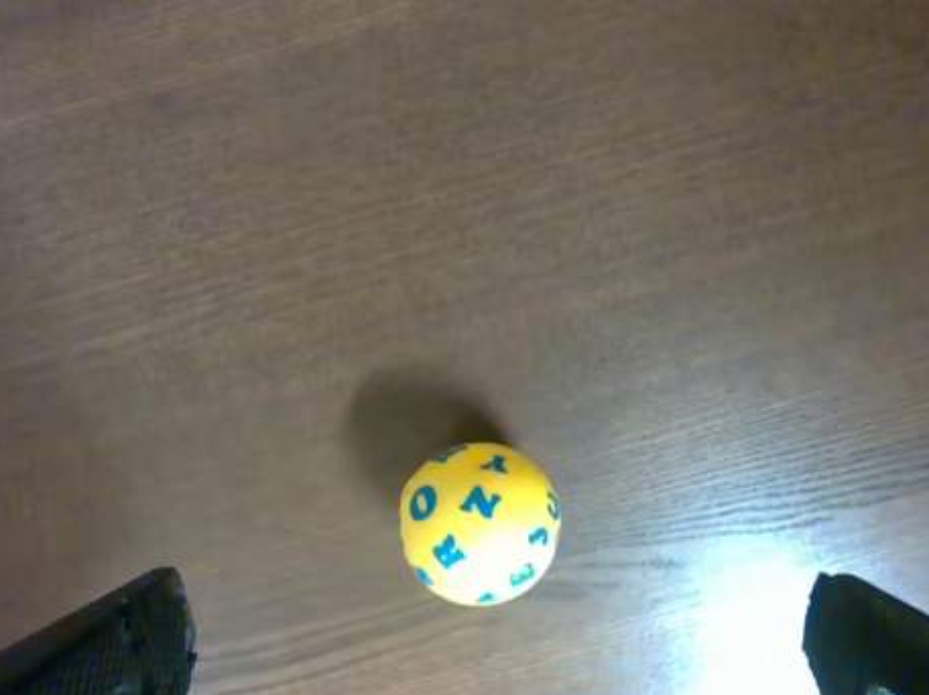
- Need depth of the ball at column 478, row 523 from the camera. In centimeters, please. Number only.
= 25
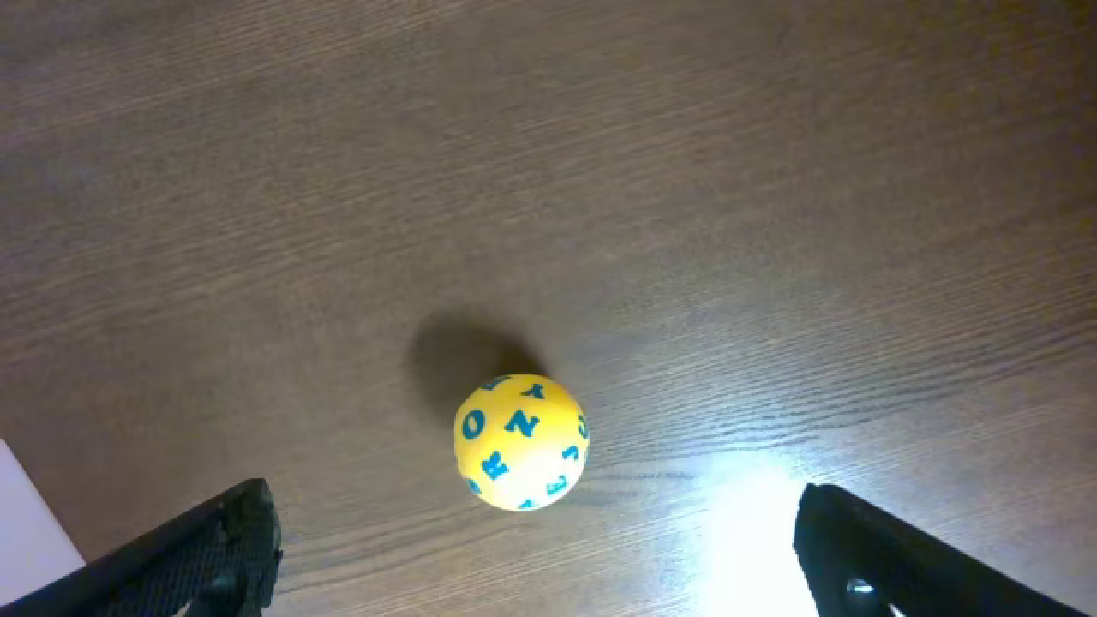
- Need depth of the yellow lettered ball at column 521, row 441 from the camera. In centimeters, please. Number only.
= 25
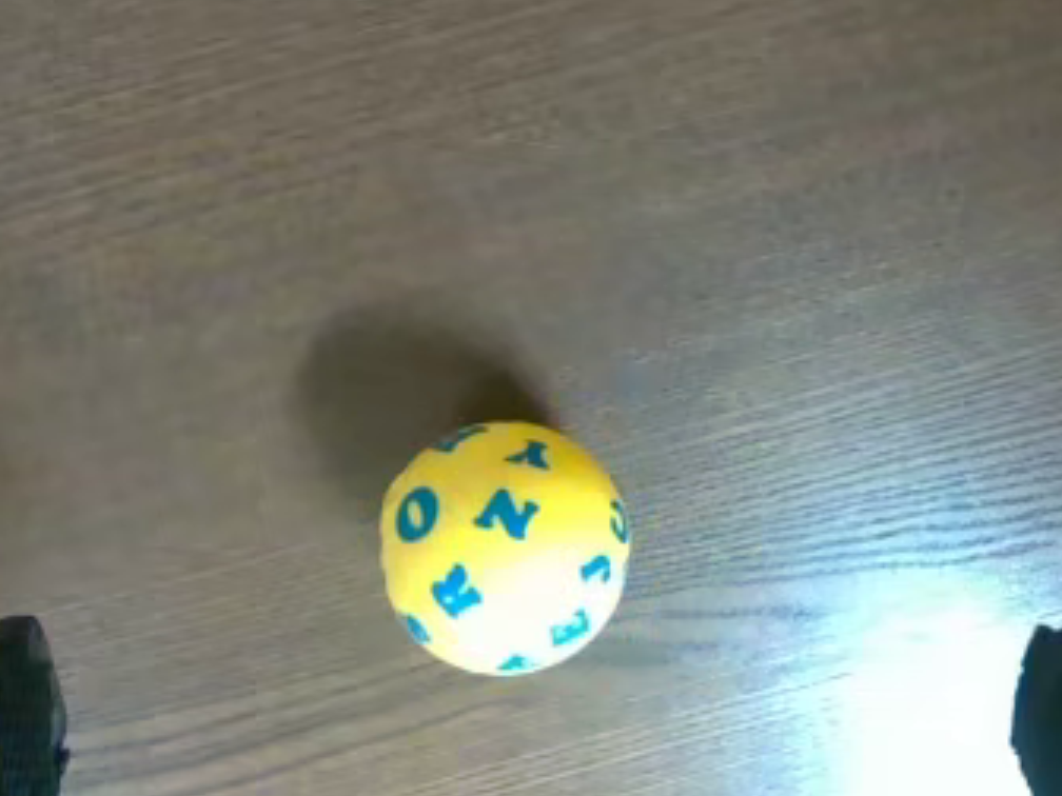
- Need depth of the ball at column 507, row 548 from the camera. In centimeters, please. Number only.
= 24
